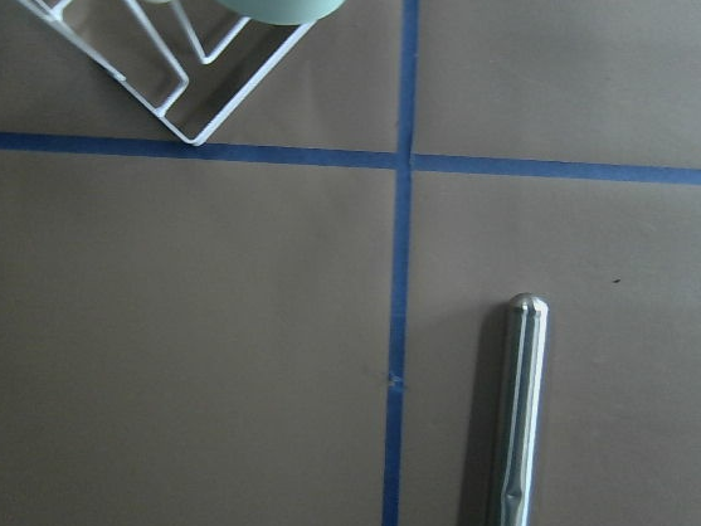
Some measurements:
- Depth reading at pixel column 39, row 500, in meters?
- Roughly 0.347m from the viewpoint.
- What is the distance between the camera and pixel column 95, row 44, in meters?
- Depth: 0.334m.
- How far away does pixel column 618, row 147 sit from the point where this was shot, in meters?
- Looks like 0.358m.
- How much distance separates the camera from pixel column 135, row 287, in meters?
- That's 0.344m.
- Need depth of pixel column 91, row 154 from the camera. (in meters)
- 0.338m or so.
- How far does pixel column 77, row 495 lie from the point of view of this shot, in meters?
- Roughly 0.348m.
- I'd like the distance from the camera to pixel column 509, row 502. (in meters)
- That's 0.351m.
